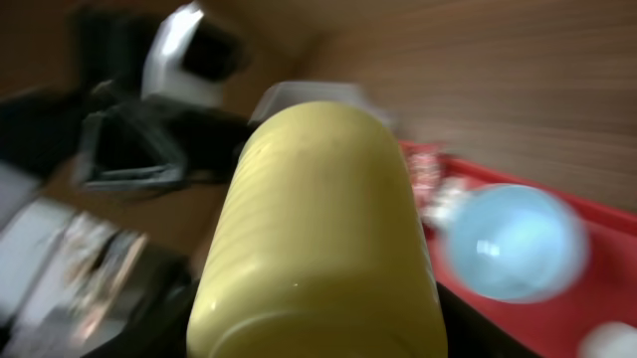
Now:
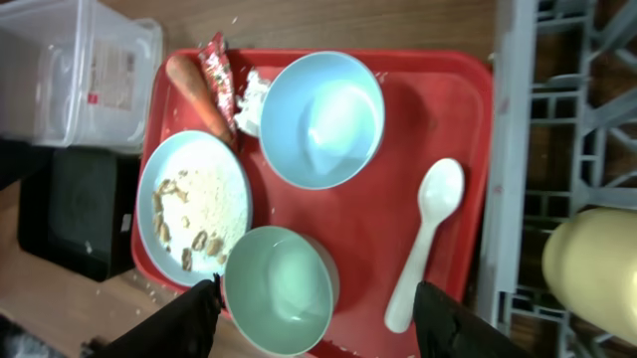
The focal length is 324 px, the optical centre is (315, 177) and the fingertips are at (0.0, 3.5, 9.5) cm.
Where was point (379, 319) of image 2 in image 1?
out of view
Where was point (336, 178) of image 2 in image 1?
[500, 292]
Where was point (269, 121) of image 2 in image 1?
[458, 222]
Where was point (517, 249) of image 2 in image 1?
out of view
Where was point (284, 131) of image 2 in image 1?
[467, 234]
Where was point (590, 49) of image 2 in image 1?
out of view
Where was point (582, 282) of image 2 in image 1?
out of view
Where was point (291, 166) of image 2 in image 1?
[461, 264]
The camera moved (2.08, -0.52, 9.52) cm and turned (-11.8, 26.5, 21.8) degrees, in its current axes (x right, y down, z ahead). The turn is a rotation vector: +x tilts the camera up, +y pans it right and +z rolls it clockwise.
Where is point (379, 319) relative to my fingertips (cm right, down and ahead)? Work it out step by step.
Match in image 1: out of view, so can't triangulate
Estimated depth ≈ 29.6 cm
Right of the camera = (x - centre x) × depth / focal length = (379 - 315) × 29.6 / 324 = 5.8 cm
Down from the camera = (y - centre y) × depth / focal length = (319 - 177) × 29.6 / 324 = 13.0 cm
Offset = (right, down, depth) - fingertips = (5.8, 13.0, 29.6) - (0.0, 3.5, 9.5) = (5.8, 9.5, 20.1) cm
If I closed now, would that point be between the fingertips? no
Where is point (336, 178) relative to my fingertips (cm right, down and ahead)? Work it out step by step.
Match in image 1: (500, 292)
Lens distortion: small, but the shift is too small to rely on once the turn is undone
Estimated depth ≈ 28.3 cm
Right of the camera = (x - centre x) × depth / focal length = (336 - 315) × 28.3 / 324 = 1.8 cm
Down from the camera = (y - centre y) × depth / focal length = (178 - 177) × 28.3 / 324 = 0.1 cm
Offset = (right, down, depth) - fingertips = (1.8, 0.1, 28.3) - (0.0, 3.5, 9.5) = (1.8, -3.4, 18.8) cm
If I closed now, would that point be between the fingertips? no
